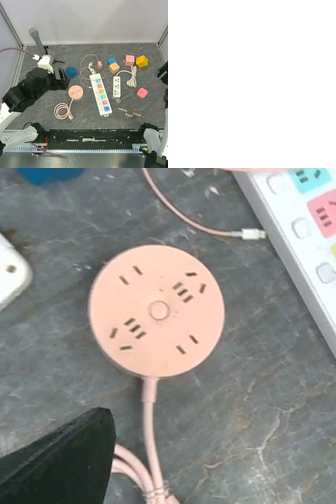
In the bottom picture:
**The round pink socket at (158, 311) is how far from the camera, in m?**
about 0.380m

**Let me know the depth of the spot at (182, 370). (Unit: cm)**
about 37.4cm

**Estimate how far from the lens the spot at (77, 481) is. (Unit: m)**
about 0.124m

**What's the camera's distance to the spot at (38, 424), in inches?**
about 15.2in

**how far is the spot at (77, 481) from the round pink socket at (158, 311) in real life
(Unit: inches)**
about 10.3in

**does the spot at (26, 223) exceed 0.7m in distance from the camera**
no

